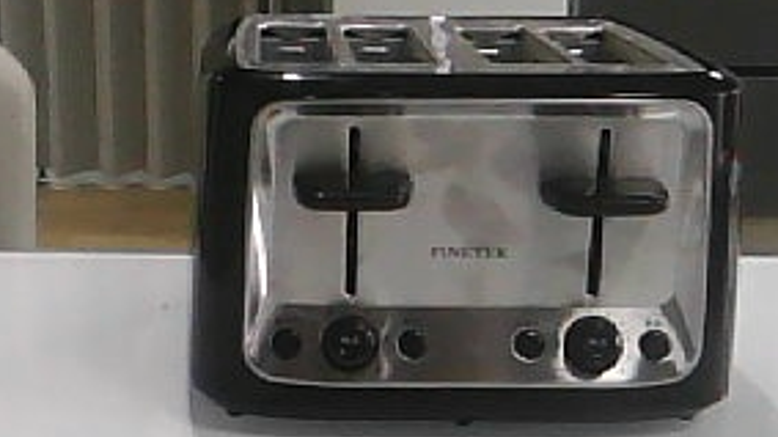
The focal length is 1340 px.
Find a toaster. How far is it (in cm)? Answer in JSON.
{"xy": [465, 218], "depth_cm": 62.9}
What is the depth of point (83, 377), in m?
0.720
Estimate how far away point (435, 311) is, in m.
0.643
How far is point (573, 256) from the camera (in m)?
0.635
